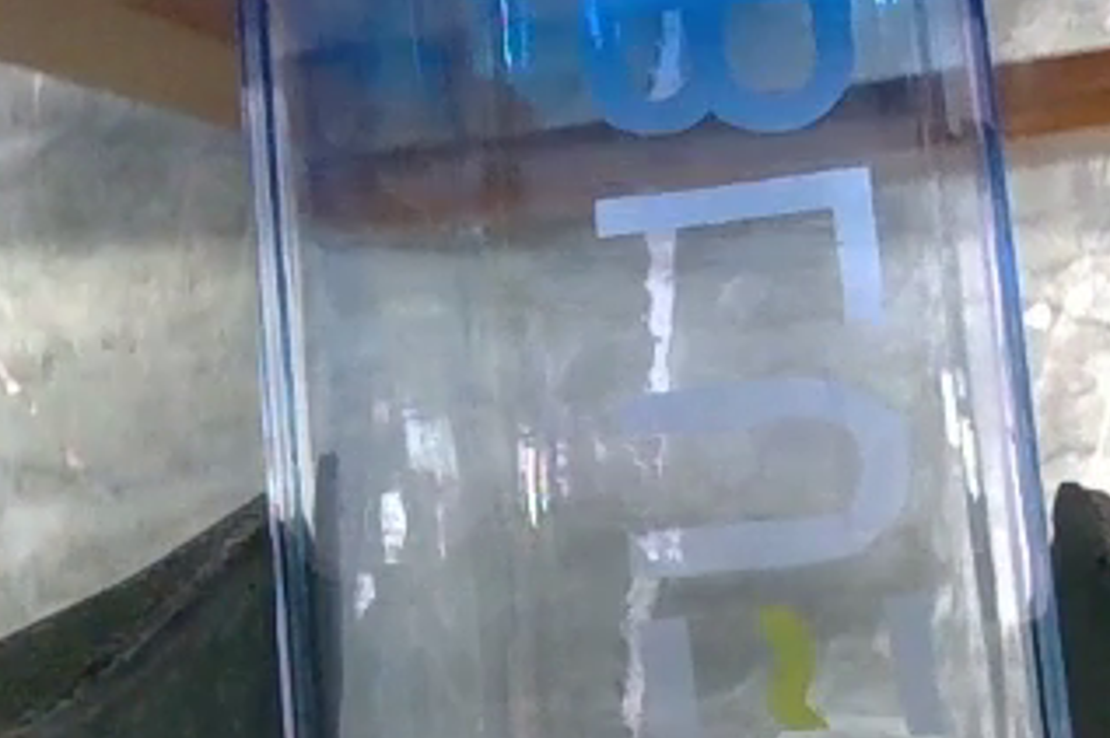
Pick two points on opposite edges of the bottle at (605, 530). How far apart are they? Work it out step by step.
True size ≈ 5.9 cm
Edges: (285, 568), (1033, 481)
Size in pixels = √((1033 - 285)² + (568 - 481)²) = 753 px
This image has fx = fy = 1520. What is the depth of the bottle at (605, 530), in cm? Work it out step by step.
Depth = focal length · true size / size in pixels = 1520 · 5.9 / 753 = 11.9 cm
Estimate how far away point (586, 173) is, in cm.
12.7
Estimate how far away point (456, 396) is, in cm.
12.1
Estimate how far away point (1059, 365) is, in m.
0.26
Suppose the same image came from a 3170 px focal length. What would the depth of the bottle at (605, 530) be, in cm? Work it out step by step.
Depth = focal length · true size / size in pixels = 3170 · 5.9 / 753 = 24.8 cm
